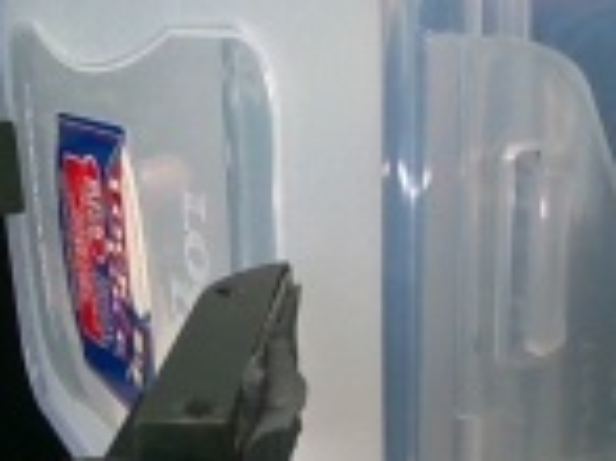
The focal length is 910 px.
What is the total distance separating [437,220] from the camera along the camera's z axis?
81mm

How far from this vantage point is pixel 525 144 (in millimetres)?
82

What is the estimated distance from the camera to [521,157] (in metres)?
0.082

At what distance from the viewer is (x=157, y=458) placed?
0.228 ft

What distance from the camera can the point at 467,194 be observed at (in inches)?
3.20

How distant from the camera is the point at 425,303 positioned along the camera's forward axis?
0.268 feet
